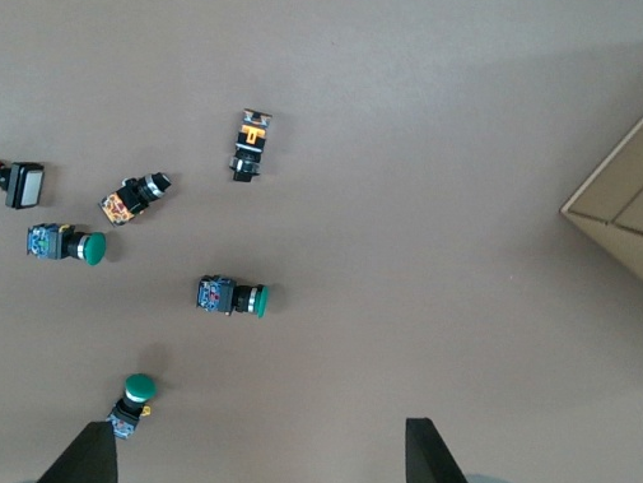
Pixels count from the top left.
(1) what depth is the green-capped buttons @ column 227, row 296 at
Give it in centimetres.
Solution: 55.5cm
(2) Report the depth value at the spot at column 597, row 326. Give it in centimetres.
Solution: 61.3cm
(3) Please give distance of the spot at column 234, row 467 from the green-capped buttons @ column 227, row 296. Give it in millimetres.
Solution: 251mm
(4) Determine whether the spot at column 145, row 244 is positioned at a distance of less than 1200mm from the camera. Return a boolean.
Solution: true
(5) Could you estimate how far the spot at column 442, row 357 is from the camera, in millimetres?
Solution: 615mm
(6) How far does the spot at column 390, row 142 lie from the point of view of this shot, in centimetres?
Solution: 55.1cm
